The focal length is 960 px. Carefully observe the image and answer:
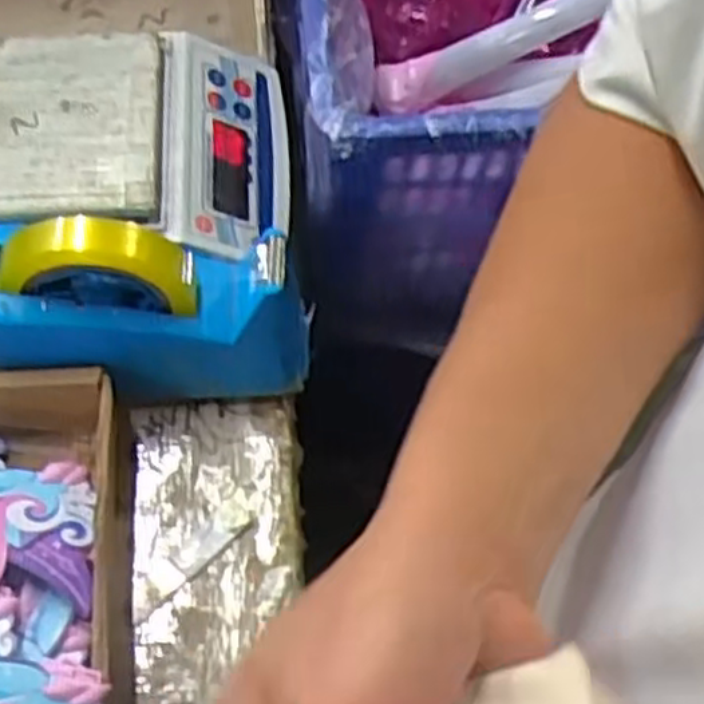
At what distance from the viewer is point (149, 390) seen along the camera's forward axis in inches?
22.82

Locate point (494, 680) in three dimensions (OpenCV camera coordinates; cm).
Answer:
(3.7, 8.7, 25.6)

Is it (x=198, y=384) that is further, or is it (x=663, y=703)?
(x=198, y=384)

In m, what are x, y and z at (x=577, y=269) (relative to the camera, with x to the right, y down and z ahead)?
(0.069, -0.025, 0.316)

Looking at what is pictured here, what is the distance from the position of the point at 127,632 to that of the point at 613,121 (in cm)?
36.4

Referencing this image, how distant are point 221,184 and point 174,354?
138mm

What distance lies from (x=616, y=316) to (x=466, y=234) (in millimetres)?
414

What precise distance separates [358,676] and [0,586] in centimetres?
31.2

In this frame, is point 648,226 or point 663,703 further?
point 648,226

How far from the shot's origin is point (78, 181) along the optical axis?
0.582 meters

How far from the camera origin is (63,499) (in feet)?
1.743

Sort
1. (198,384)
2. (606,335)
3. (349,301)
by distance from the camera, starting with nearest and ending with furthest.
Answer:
(606,335) < (198,384) < (349,301)

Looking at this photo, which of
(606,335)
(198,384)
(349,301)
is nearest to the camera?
(606,335)

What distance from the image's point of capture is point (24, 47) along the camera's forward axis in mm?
632

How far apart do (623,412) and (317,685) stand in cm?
13.5

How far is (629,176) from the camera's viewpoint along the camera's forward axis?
1.075 feet

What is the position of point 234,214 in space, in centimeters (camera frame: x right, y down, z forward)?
(-7.7, -8.7, 62.1)

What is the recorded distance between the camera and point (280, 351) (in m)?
0.566

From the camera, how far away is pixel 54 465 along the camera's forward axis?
0.548 meters

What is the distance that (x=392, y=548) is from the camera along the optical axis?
0.255m

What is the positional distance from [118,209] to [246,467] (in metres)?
0.175

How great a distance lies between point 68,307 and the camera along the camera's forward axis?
52.1cm
